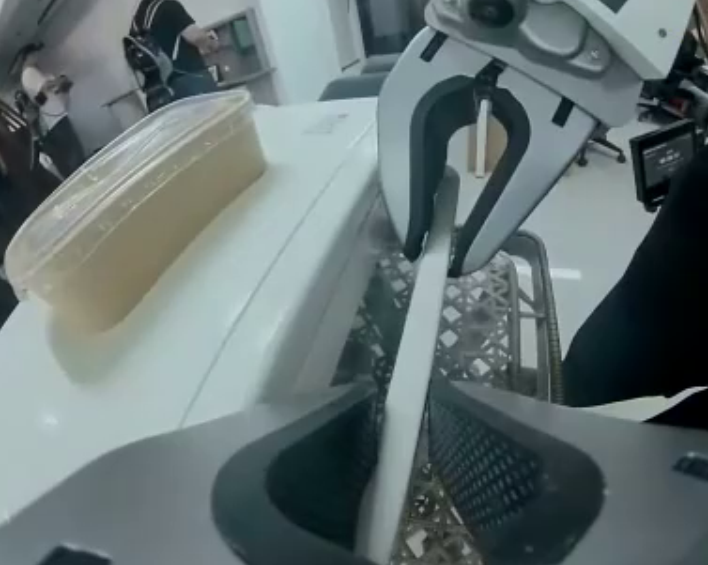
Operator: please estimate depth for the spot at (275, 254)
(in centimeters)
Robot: It's 13.9cm away.
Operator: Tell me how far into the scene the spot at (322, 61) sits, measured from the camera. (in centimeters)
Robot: About 293.4cm from the camera.
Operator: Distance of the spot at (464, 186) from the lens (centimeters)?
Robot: I'd estimate 163.8cm.
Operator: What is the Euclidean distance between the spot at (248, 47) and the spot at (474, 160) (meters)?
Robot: Looks like 2.417m.
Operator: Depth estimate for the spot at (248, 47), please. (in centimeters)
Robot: It's 215.9cm away.
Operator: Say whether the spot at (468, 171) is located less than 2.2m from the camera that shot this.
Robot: yep
